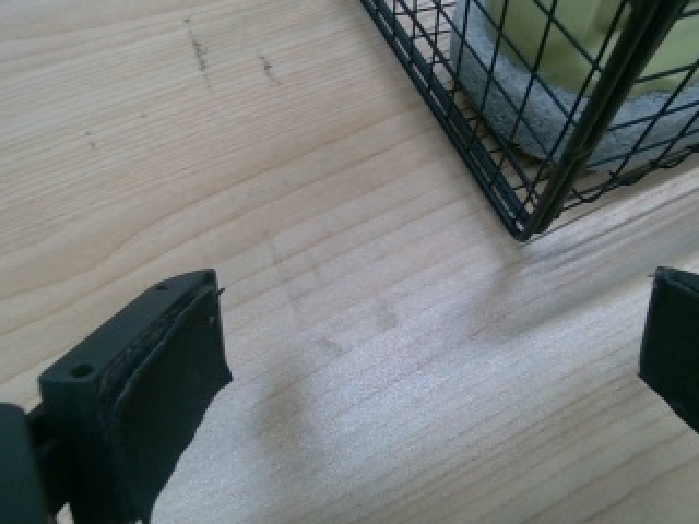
The 3D distance between the point at (429,73) and the point at (536,418) comes to 111 mm.
From the viewpoint of this photo, the point at (536,418) is 114 mm away.
The estimated depth of the point at (164,263) from the camera is 143 mm.
From the camera's viewpoint, the closer of the point at (486,31) and the point at (507,433) is the point at (507,433).
Measured from the camera, the point at (682,332) is 80 mm away.
